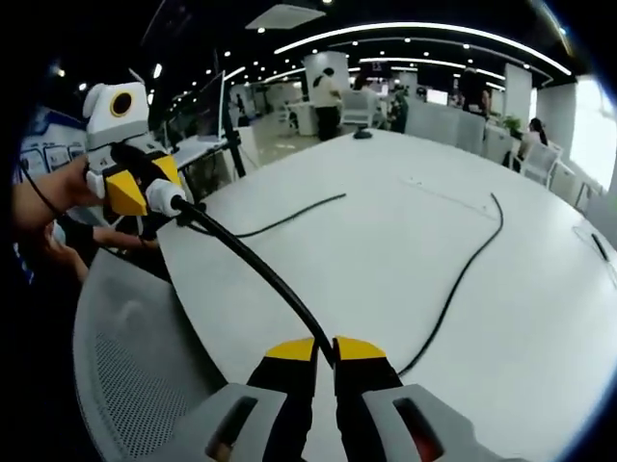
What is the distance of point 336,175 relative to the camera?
576 millimetres

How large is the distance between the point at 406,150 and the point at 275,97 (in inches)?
218.54

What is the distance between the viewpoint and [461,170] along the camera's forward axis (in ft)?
1.879

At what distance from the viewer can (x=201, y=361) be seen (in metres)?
0.216

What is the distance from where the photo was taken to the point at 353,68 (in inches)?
162.43

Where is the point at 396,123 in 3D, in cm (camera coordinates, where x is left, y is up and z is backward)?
(-98.0, 142.5, -208.5)

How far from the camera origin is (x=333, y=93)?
2.721m

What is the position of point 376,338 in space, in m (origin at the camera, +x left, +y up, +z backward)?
(-0.073, -0.123, -0.224)

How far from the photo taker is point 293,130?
411.5 centimetres

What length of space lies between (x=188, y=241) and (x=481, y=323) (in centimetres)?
59.3

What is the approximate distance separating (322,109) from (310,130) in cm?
62.2

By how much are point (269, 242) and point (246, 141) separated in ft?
6.189

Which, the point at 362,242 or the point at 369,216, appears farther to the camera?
the point at 369,216

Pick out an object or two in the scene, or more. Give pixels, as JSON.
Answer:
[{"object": "cable", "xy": [258, 266]}, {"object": "gland", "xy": [166, 198]}]

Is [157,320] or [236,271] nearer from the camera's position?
[157,320]

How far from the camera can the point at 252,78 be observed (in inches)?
166.36

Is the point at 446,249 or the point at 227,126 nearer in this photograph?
the point at 446,249

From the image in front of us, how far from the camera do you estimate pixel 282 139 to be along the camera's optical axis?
403.4 centimetres
